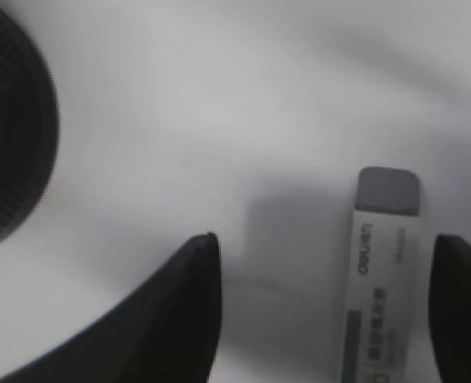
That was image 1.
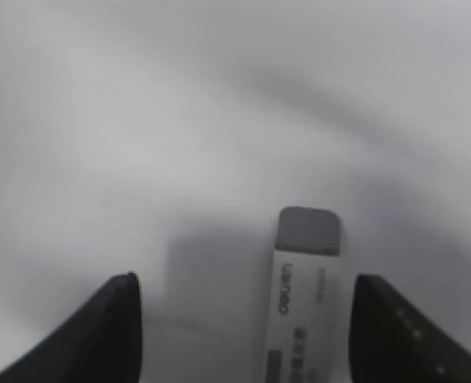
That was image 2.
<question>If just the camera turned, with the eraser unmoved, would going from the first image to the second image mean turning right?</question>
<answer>yes</answer>
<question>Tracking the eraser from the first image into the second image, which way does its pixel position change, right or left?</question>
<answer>left</answer>
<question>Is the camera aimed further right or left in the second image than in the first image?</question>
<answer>right</answer>
